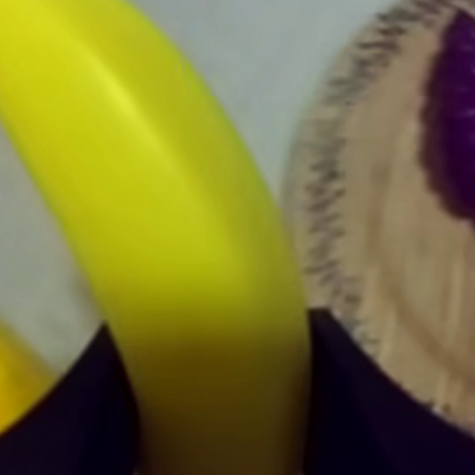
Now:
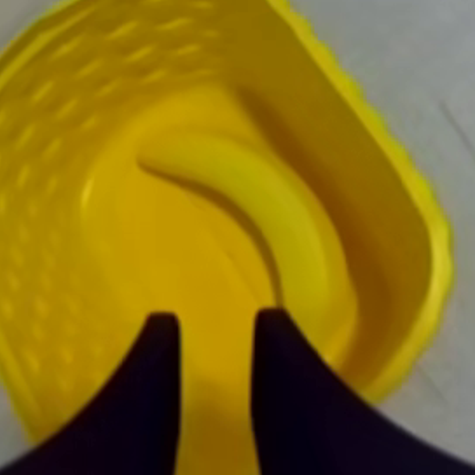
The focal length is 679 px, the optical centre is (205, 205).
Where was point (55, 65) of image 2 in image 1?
out of view
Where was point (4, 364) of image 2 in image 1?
out of view
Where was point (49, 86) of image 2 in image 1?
out of view
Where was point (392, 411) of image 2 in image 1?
out of view
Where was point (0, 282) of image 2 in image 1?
out of view
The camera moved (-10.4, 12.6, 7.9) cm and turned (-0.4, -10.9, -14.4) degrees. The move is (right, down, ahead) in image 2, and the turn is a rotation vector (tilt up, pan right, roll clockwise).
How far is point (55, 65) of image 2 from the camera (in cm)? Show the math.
Same point in image 1: out of view, so can't triangulate
Estimated depth ≈ 33.4 cm
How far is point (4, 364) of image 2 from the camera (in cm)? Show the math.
Same point in image 1: out of view, so can't triangulate
Estimated depth ≈ 28.3 cm
